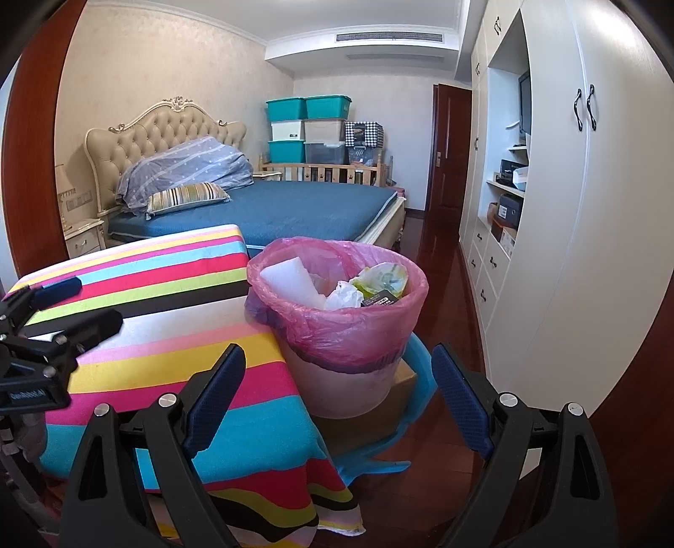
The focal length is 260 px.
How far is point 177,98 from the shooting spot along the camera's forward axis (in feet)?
5.649

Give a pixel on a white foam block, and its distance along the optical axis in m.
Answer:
[289, 280], 0.314 m

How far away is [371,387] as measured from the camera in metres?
0.330

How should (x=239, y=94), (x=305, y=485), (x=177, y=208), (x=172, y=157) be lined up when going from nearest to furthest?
(x=305, y=485), (x=177, y=208), (x=172, y=157), (x=239, y=94)

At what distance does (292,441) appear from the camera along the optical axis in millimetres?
164

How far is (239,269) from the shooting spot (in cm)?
39.5

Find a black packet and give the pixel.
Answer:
(381, 300)

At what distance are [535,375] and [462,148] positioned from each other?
3519mm

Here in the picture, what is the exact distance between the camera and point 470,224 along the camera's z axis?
82.29 inches

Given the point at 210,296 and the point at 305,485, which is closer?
the point at 305,485

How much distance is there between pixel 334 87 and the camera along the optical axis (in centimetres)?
339.1

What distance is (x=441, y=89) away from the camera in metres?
2.789

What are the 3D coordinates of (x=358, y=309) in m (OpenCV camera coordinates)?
(0.019, 0.030, 0.256)

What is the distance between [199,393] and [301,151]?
367.3 cm

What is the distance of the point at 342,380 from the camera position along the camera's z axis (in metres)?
0.298

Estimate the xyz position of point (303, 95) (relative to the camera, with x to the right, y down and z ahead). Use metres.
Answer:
(-0.622, -3.133, 3.601)

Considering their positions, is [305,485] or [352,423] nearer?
[305,485]

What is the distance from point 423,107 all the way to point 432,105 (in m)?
0.151

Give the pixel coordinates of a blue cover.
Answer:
(287, 211)

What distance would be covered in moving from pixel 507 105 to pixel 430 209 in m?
2.316

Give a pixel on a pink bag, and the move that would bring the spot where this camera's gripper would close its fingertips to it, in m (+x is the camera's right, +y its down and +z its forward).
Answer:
[337, 333], offset (-0.003, 0.017, 0.123)

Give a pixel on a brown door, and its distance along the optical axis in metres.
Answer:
[453,143], 3.094 metres
